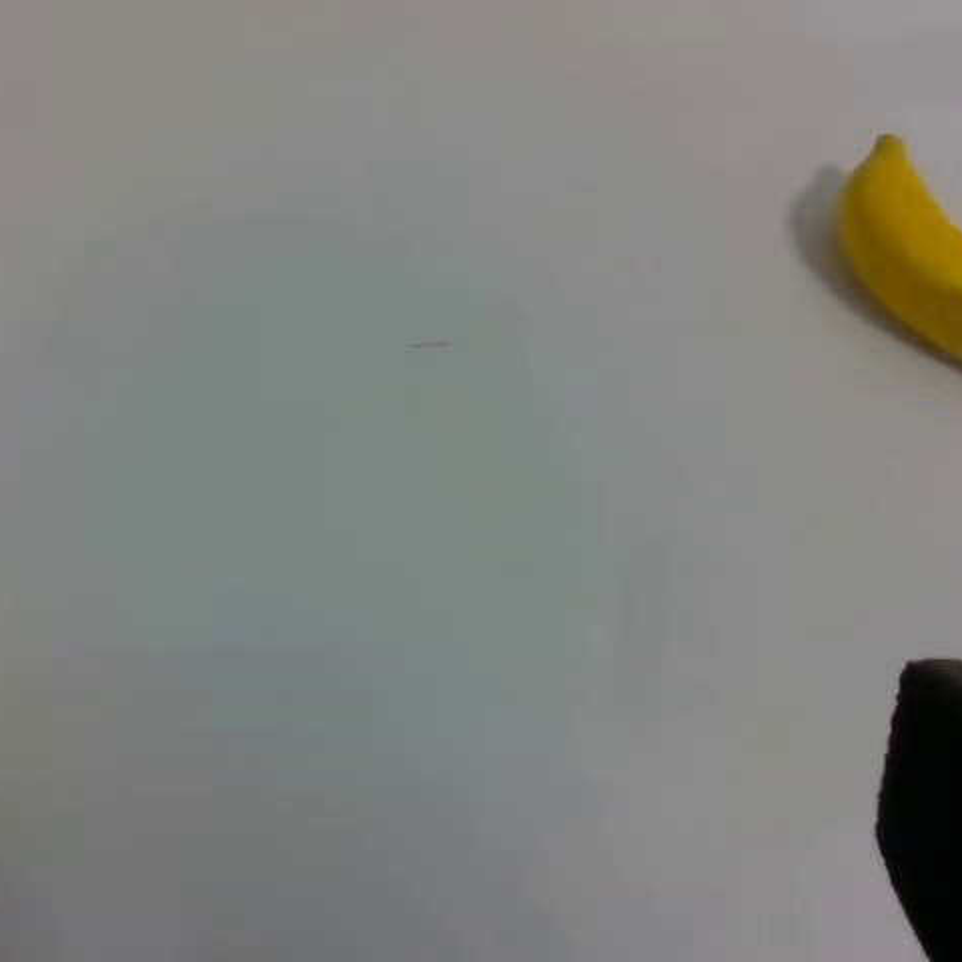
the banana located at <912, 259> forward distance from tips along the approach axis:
33.0 cm
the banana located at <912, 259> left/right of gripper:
right
